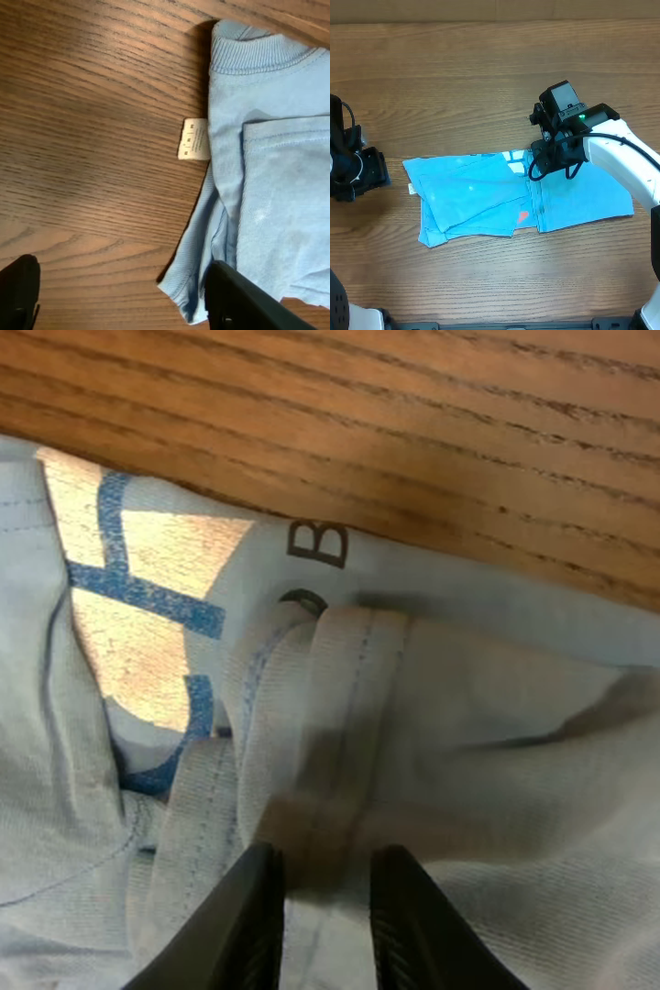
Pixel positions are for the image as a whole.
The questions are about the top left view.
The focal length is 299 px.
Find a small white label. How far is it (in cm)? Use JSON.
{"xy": [195, 140], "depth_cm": 18.4}
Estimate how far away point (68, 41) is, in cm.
15.0
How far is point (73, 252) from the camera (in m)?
0.208
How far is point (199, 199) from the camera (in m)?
0.202
